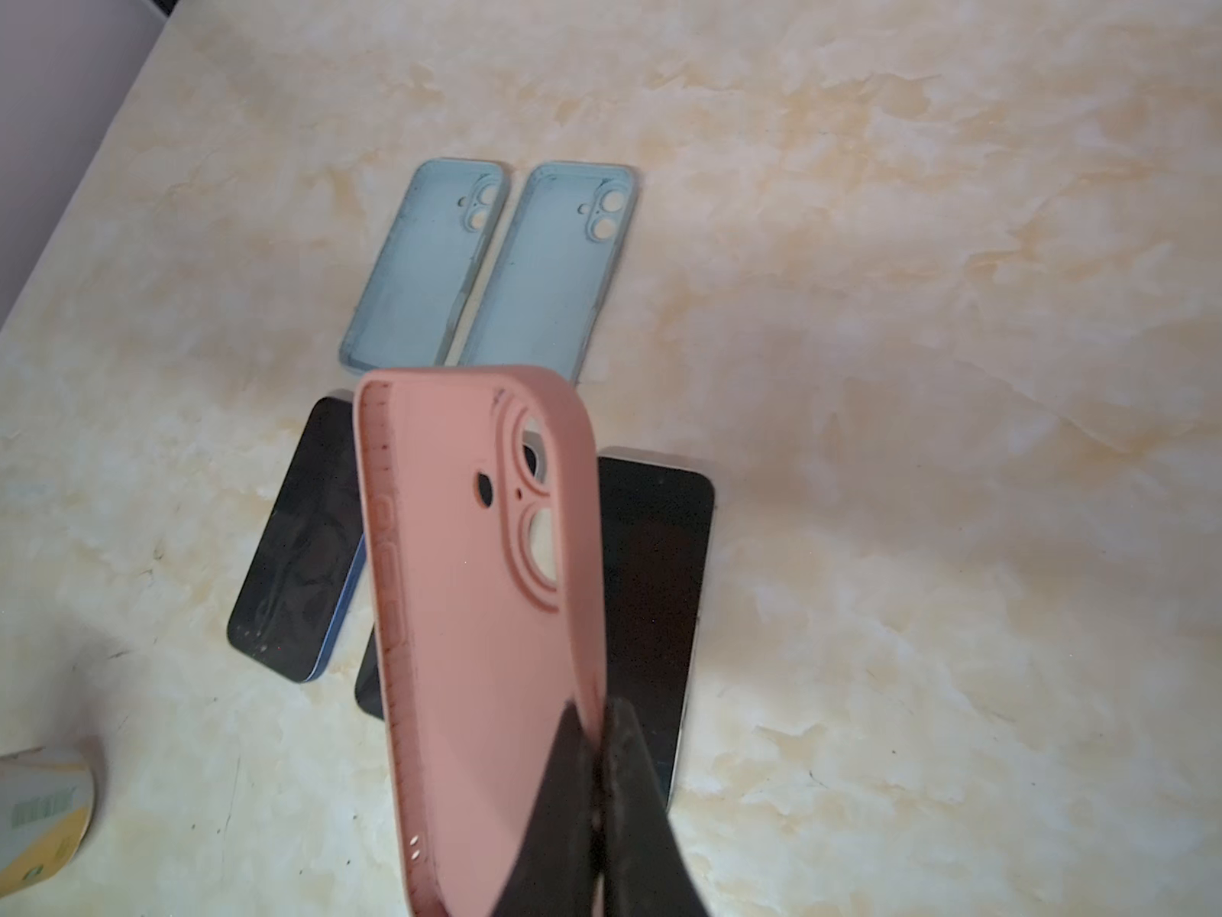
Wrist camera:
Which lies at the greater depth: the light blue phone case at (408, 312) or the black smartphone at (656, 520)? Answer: the light blue phone case
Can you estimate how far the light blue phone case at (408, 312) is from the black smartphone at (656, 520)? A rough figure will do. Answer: 20 cm
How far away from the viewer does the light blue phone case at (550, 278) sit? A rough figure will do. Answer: 31 cm
